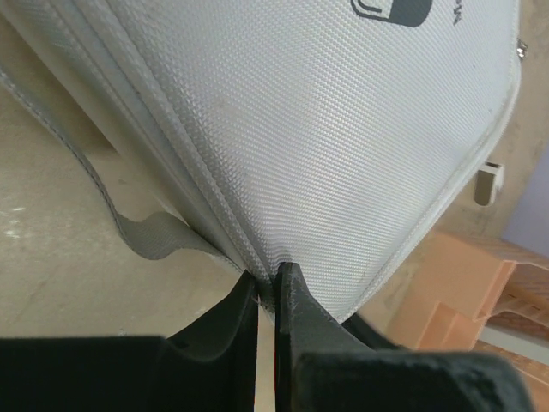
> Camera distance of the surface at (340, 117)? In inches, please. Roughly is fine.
Depth: 5 in.
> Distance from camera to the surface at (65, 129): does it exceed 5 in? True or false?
True
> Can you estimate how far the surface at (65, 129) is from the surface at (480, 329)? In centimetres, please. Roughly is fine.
51 cm or so.
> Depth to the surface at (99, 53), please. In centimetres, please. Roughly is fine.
Depth: 10 cm.
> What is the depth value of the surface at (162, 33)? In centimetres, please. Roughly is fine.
Around 10 cm.
